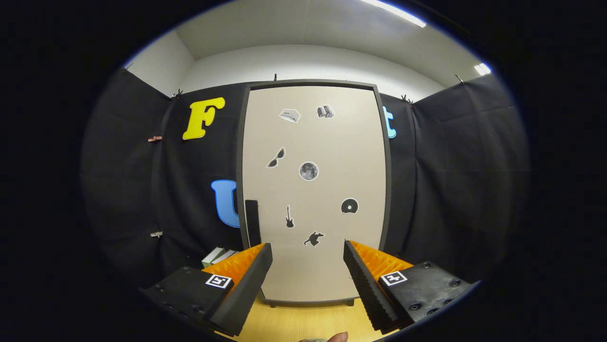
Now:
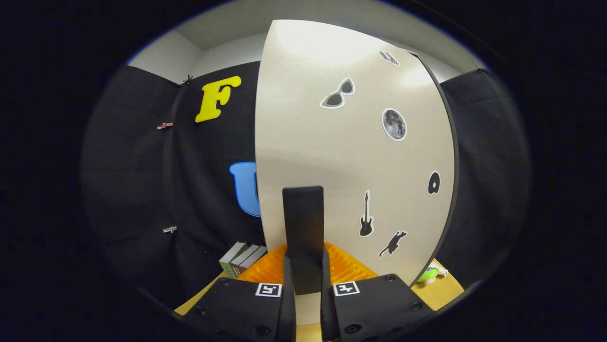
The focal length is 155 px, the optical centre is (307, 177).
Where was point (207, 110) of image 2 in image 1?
[193, 129]
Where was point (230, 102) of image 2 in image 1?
[214, 123]
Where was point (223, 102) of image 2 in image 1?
[207, 123]
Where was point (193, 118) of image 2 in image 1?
[180, 135]
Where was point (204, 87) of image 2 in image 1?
[192, 105]
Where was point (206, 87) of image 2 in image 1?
[194, 105]
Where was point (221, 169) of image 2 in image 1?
[203, 184]
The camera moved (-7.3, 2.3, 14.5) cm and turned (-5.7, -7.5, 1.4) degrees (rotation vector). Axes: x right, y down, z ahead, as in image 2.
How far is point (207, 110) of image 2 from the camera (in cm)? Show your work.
Match in image 1: (193, 129)
Lens distortion: too large to triangulate
Depth by eye ≈ 65.2 cm
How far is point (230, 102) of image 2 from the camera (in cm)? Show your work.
Match in image 1: (214, 123)
Lens distortion: too large to triangulate
Depth by eye ≈ 67.0 cm
